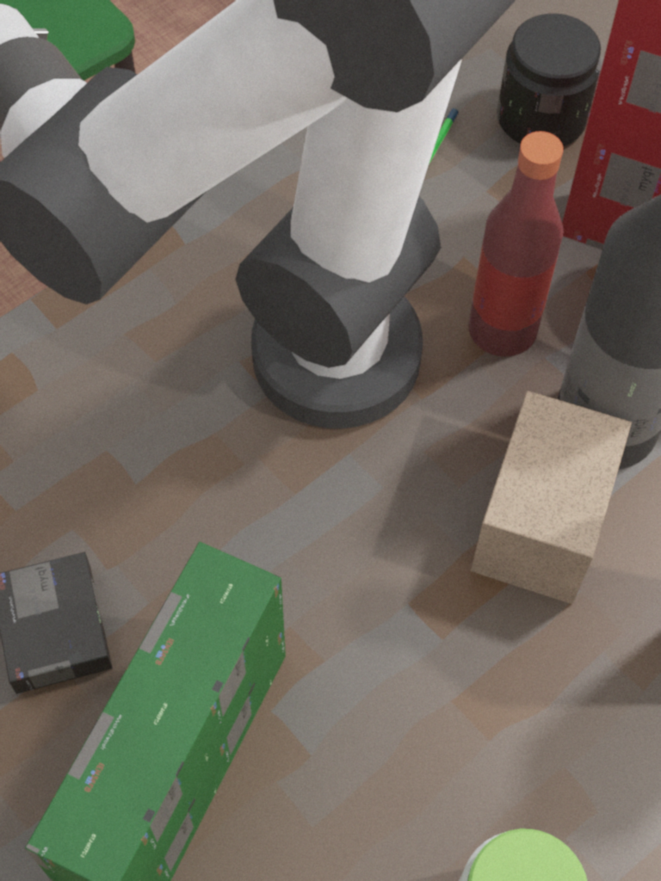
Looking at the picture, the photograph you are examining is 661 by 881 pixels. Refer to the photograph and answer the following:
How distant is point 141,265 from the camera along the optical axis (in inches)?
47.56

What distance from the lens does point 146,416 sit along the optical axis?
1.134 m

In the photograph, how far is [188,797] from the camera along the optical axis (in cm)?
89.9

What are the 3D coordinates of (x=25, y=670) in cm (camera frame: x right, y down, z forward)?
(-22.2, 16.8, 99.6)

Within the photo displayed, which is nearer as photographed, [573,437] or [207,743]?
[207,743]

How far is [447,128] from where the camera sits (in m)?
1.281

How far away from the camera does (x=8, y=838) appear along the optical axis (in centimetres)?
96.6

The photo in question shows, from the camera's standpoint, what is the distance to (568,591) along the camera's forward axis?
40.90 inches

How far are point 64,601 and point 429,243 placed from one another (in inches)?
15.16

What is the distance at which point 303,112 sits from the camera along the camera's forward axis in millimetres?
806

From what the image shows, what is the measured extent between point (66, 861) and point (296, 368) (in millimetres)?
453

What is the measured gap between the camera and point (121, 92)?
85.9 cm

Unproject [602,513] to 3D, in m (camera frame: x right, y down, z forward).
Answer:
(0.198, 0.053, 0.996)

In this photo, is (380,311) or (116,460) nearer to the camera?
(380,311)

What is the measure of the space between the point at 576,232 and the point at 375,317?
0.289 m

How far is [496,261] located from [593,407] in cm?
13.6

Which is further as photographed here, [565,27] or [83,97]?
[565,27]
